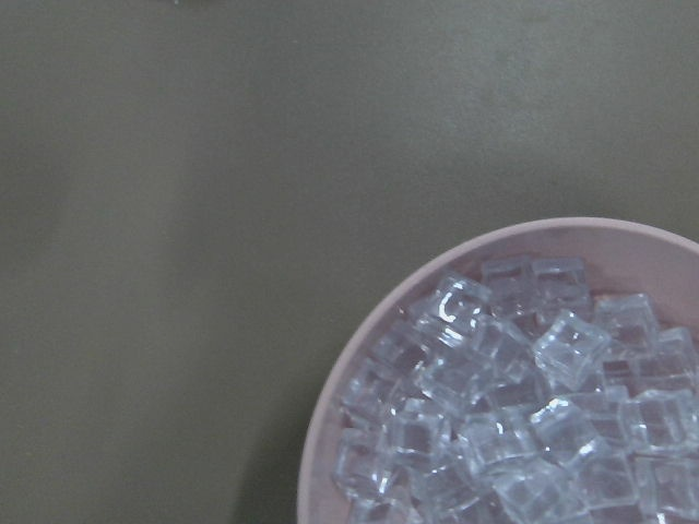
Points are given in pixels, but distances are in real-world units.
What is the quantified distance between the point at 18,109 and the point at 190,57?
0.324ft

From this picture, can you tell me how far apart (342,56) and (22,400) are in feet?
0.833

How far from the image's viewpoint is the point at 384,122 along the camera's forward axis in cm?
28.3

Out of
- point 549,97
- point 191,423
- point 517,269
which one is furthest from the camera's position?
point 549,97

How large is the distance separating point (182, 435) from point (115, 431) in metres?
0.035

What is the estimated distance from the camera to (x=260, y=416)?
269mm

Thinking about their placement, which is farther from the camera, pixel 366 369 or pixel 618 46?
pixel 618 46

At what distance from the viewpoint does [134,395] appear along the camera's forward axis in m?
0.267

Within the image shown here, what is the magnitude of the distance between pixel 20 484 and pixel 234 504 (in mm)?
112

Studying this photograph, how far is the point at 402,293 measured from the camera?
0.586ft

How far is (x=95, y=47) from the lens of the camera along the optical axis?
281 mm

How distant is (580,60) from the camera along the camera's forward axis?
0.290m

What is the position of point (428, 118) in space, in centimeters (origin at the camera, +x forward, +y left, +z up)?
(28.4, -4.4, 8.0)

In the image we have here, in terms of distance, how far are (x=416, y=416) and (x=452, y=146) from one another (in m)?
0.150

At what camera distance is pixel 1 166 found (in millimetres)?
274

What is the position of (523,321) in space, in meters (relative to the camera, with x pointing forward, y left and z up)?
(0.219, -0.075, -0.026)

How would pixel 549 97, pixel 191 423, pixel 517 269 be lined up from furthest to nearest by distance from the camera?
pixel 549 97, pixel 191 423, pixel 517 269

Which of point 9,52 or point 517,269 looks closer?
point 517,269

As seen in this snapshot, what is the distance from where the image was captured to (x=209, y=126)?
11.01 inches

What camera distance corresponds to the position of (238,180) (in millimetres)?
278

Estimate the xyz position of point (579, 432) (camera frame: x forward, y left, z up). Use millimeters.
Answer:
(211, -96, -72)

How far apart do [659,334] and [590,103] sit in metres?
0.140

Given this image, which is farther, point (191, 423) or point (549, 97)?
point (549, 97)
